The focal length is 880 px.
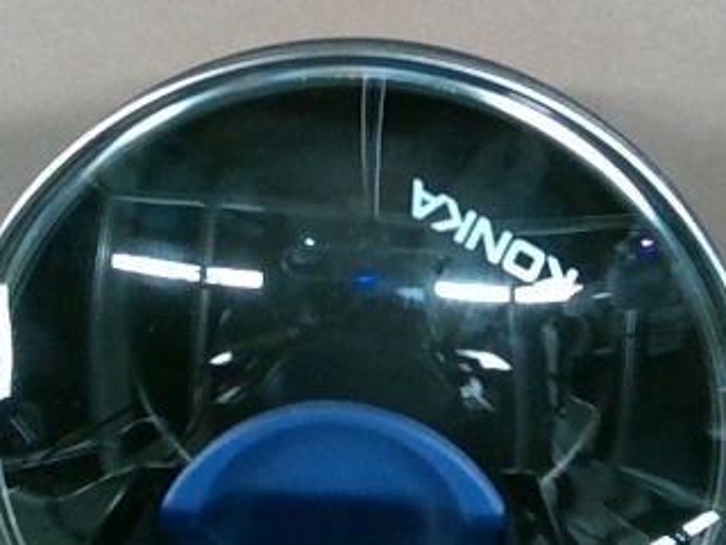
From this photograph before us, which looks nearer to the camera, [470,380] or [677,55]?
[470,380]

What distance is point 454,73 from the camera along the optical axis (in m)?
0.168

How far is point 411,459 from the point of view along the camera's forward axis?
0.482 feet

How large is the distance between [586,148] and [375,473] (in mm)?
75

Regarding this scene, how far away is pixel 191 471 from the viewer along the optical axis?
0.148 metres

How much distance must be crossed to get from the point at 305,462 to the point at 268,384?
0.131 ft

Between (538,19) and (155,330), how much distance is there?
13.5cm

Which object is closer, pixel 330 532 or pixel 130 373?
pixel 330 532

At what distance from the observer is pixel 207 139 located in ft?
0.575

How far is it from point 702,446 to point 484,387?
47mm

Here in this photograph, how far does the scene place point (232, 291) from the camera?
0.610ft

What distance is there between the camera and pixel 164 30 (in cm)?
24.9

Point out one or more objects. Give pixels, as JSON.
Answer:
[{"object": "glass lid", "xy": [352, 294]}]

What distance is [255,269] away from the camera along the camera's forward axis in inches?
7.26

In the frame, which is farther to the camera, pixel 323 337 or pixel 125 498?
pixel 323 337

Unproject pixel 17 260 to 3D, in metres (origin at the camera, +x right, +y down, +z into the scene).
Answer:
(-0.070, -0.003, 0.181)

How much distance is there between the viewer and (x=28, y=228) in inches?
7.05

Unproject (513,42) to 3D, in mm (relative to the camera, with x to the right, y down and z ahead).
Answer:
(43, -65, 243)
